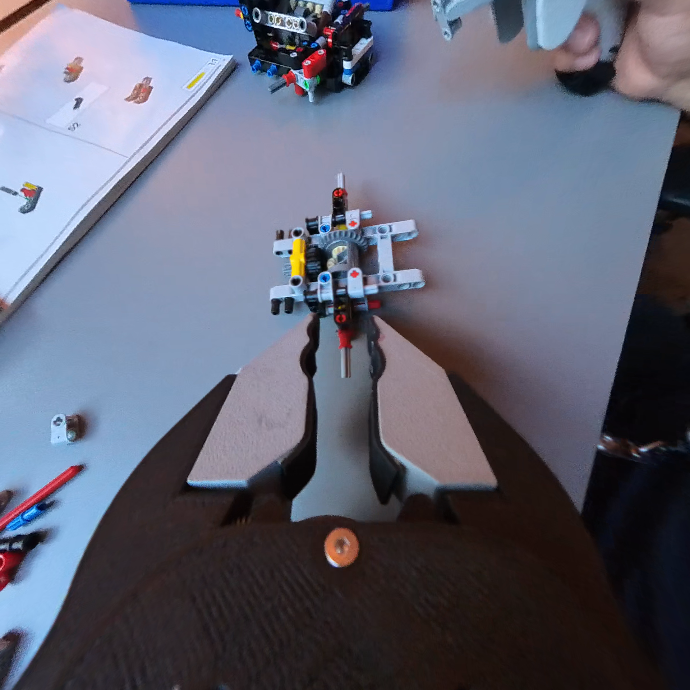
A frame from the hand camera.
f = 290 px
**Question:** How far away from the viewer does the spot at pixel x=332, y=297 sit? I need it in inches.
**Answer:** 5.9 inches

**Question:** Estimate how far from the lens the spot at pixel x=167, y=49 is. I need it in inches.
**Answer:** 10.1 inches

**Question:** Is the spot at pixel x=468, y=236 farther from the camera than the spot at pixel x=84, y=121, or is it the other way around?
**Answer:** the spot at pixel x=84, y=121

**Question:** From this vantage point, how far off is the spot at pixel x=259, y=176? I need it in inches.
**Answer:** 8.3 inches

